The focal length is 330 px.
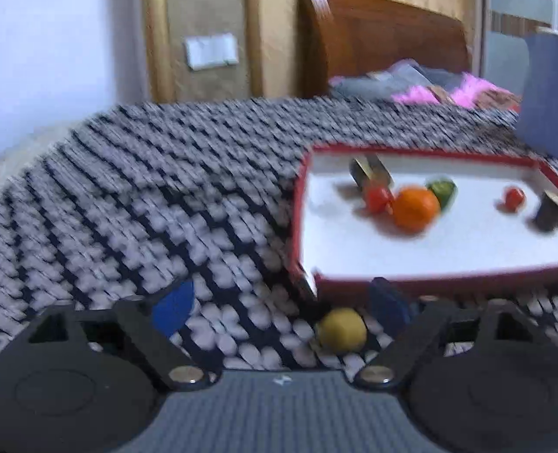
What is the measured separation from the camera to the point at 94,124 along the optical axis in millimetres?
575

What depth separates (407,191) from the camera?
0.271m

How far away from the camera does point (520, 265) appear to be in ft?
0.747

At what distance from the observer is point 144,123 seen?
555 millimetres

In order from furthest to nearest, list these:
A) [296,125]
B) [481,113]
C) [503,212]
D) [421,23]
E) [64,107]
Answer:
[421,23] > [64,107] > [481,113] > [296,125] > [503,212]

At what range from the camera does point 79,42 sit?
693 millimetres

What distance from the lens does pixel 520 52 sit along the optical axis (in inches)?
90.27

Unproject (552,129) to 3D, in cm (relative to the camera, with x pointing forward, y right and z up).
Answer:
(41.1, 49.1, 16.2)

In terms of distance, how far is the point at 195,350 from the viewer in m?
0.182

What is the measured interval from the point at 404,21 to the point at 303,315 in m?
1.786

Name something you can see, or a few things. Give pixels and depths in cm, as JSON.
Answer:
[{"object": "flowered cloth", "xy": [118, 195], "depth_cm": 34.4}, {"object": "orange", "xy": [417, 208], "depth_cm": 26.2}, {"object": "red tray", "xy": [424, 280], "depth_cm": 18.9}, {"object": "small yellow fruit", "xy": [343, 329], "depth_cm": 17.8}]

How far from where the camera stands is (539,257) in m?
0.232

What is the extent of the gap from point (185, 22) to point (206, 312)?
3.015 ft

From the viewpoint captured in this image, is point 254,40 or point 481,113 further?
point 254,40

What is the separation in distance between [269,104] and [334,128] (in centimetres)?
18.3

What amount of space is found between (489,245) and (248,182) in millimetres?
247

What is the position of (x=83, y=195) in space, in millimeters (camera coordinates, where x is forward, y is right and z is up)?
(347, -240, 34)

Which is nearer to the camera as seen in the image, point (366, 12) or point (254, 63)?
point (254, 63)
